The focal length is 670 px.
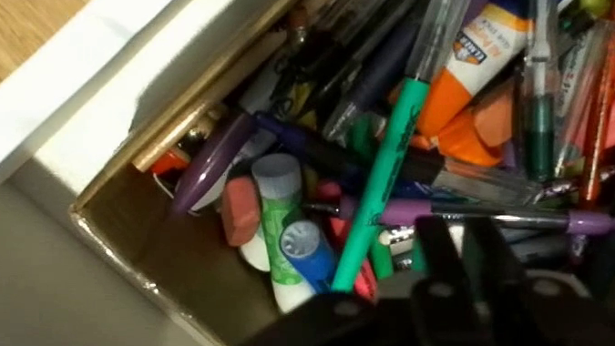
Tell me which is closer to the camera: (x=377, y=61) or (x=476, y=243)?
(x=476, y=243)

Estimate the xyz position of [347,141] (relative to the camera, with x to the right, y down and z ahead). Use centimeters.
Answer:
(1.7, -1.3, 27.2)

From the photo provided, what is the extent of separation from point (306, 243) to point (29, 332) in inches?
4.54

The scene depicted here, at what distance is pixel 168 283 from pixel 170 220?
0.04 metres

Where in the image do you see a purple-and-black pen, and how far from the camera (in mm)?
(532, 218), 279 mm

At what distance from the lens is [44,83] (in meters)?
0.21

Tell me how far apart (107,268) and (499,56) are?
0.23 meters

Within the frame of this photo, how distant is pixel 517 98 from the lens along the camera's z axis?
0.888 feet

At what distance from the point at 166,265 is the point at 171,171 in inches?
1.85

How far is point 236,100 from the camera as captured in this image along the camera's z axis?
274 millimetres

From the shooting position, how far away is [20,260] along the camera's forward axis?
0.979 feet

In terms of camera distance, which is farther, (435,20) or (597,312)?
(435,20)

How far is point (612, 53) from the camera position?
0.27 metres

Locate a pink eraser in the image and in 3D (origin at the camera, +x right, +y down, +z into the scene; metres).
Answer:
(240, 211), at (-0.027, 0.016, 0.271)

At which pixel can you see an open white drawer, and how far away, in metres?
(21,99), 0.209 metres

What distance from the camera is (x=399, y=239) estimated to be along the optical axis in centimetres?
28.7

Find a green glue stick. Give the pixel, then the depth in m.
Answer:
[280,207], 0.274 m

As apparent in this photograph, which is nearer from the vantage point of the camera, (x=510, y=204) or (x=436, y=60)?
(x=436, y=60)

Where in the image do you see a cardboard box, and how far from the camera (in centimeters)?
(148, 240), 26.0 centimeters

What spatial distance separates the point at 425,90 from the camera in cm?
25.6

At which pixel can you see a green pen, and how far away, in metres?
(383, 176), 0.256 metres

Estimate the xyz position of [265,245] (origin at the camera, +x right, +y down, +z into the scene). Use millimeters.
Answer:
(-19, 33, 304)

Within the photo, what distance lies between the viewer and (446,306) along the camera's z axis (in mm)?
120
